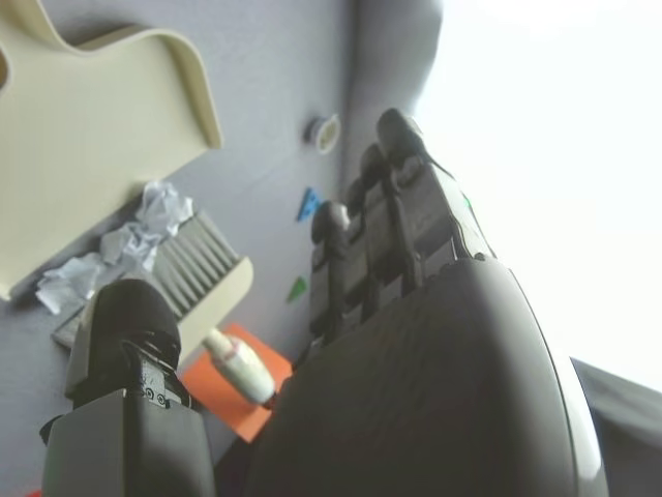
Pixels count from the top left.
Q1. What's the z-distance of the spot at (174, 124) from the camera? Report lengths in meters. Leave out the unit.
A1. 0.246

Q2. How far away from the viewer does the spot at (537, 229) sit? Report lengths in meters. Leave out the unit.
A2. 0.466

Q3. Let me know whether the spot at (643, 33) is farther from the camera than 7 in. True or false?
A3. true

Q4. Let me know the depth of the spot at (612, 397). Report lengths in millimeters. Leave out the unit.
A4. 624

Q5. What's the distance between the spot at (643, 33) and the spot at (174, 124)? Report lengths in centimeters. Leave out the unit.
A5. 37.8

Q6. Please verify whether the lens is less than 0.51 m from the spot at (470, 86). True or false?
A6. true

